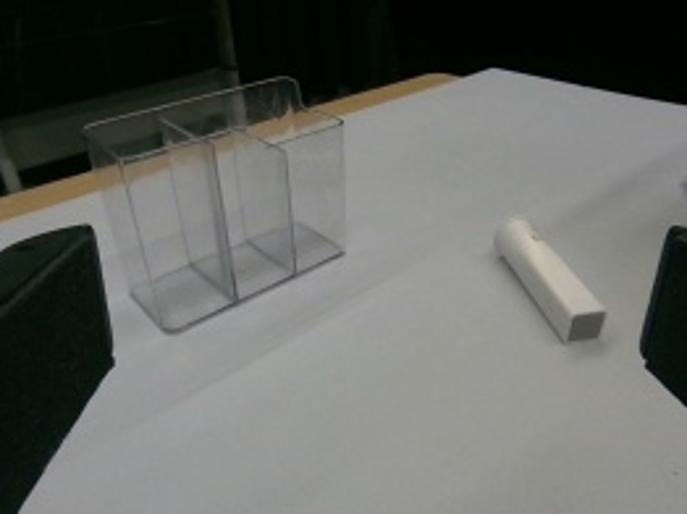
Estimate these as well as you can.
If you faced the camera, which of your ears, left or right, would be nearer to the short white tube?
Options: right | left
left
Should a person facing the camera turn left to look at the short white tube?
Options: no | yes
yes
